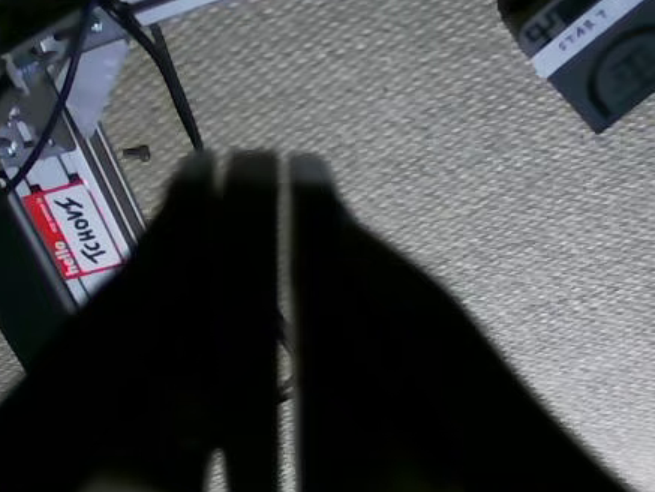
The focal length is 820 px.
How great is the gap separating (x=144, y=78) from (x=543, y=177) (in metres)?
0.32

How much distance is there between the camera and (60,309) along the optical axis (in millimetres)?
635

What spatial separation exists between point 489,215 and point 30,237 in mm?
361

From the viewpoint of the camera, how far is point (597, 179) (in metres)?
0.67

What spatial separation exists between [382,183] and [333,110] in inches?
2.92

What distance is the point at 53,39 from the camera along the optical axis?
1.644 ft

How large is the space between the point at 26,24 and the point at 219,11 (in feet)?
0.47

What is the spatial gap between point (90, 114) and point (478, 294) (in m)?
0.36

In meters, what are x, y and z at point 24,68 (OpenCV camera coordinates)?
(-0.185, -0.108, 0.491)

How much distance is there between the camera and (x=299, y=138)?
63.4cm

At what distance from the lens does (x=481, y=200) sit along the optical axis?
0.67m

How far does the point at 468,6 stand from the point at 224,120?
0.20m

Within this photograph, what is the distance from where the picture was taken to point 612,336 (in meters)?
0.75

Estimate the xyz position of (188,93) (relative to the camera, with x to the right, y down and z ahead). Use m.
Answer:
(-0.105, -0.113, 0.608)

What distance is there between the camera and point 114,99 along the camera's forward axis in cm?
61.5

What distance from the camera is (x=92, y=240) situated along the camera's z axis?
0.61 m

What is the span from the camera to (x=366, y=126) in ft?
2.07

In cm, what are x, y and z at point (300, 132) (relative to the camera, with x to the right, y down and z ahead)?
(-2.2, -8.6, 63.0)
